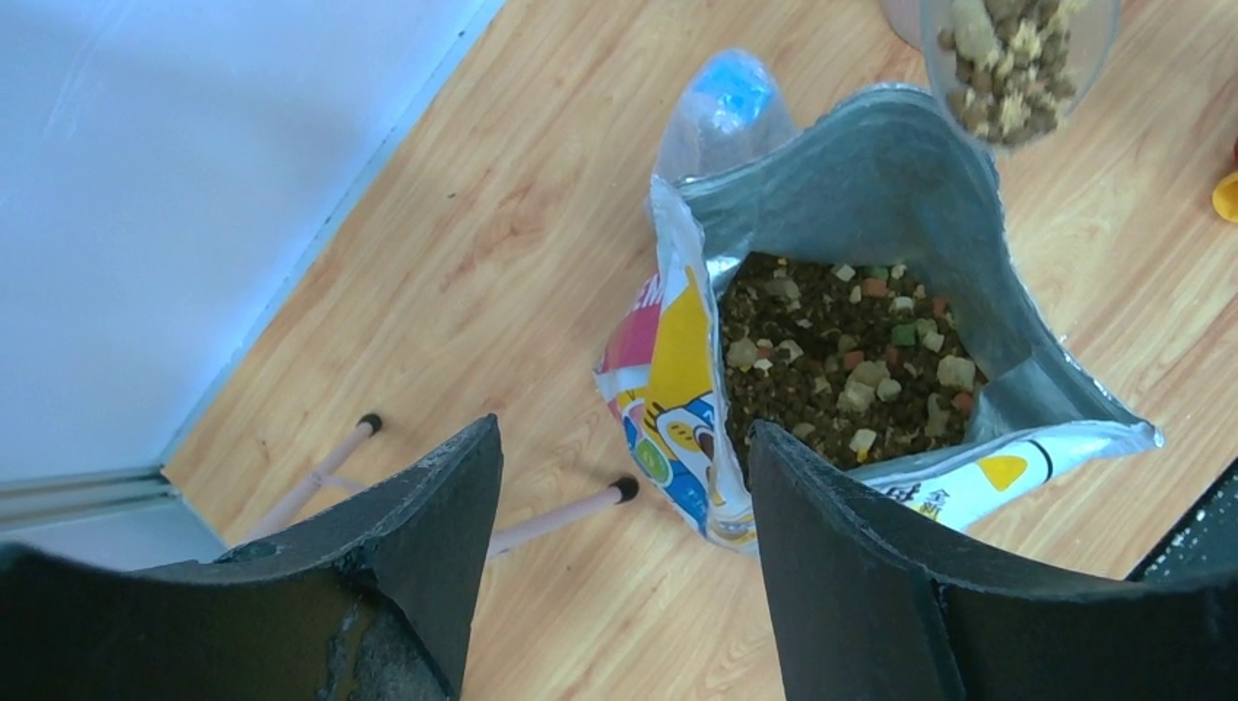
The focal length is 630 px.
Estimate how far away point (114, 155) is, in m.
0.443
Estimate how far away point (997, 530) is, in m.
0.474
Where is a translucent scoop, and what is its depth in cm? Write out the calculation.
Position in the image: (1016, 51)
Opposite edges: (929, 76), (1097, 76)
Size in the image = 1097 - 929 = 168 px
Physical size ≈ 5.1 cm
Distance = focal length · physical size / size in the image = 630 · 5.1 / 168 = 19.1 cm
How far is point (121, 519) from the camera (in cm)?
60.7
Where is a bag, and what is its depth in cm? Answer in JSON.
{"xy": [866, 190], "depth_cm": 32.7}
